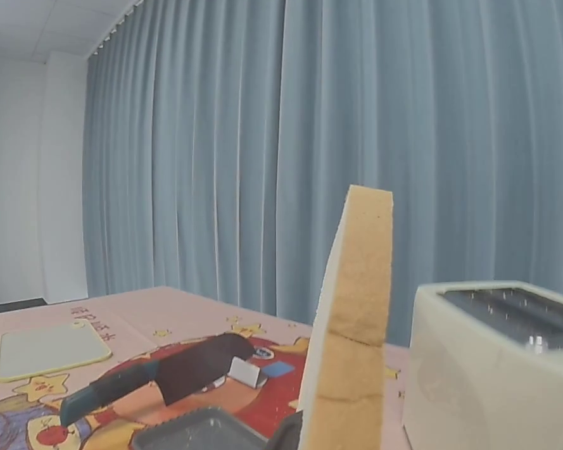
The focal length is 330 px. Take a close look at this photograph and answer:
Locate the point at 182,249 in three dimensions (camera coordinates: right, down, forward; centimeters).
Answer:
(-59.2, 13.8, 193.5)

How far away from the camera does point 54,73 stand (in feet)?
10.696

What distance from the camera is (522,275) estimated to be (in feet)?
2.518

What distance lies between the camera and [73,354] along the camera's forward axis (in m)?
0.499

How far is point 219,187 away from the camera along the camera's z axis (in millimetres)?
1666

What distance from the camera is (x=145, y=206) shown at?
229.0 cm

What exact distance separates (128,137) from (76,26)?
1619 mm

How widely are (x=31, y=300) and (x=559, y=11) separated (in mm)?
4684

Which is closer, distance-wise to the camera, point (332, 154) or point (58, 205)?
point (332, 154)

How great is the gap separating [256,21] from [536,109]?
1293 mm

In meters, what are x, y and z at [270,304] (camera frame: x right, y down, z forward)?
(-0.050, 0.341, 1.399)

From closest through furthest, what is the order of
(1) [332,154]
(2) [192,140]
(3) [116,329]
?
(3) [116,329], (1) [332,154], (2) [192,140]

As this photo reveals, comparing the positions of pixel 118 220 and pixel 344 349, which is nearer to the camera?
pixel 344 349

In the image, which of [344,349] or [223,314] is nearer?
[344,349]

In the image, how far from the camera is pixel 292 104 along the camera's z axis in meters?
1.294

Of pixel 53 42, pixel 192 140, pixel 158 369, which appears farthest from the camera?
pixel 53 42

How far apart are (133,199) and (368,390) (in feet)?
8.733

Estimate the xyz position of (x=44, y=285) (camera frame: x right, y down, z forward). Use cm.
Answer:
(-270.3, 62.7, 329.3)

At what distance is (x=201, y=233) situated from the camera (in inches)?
70.46

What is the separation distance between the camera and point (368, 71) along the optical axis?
106.5 cm

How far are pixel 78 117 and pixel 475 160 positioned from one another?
13.211ft

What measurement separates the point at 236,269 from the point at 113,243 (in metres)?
1.786

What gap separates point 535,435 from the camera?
0.111 m
